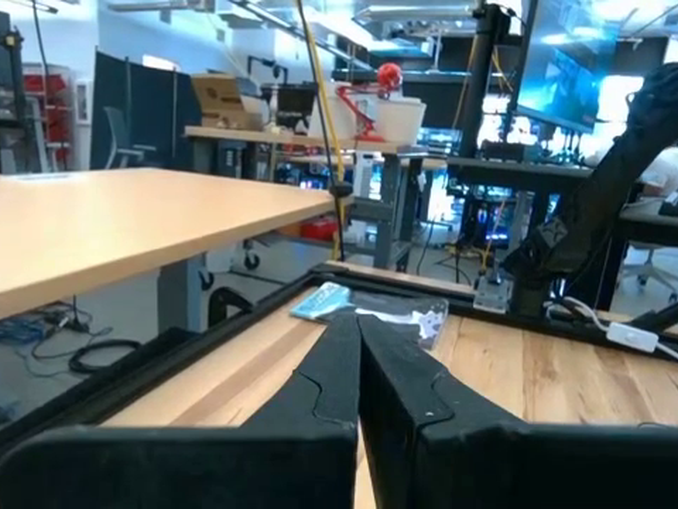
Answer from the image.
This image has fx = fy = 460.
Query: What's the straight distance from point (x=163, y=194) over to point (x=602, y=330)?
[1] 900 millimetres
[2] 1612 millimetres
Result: 1
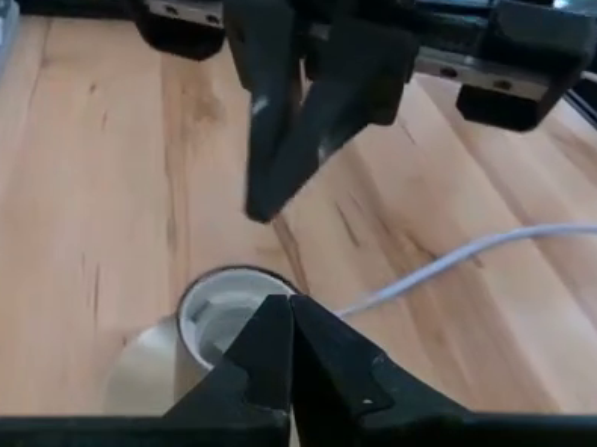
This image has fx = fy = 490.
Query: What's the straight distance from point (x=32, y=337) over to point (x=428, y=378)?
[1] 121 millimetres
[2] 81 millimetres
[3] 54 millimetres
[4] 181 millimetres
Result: 4
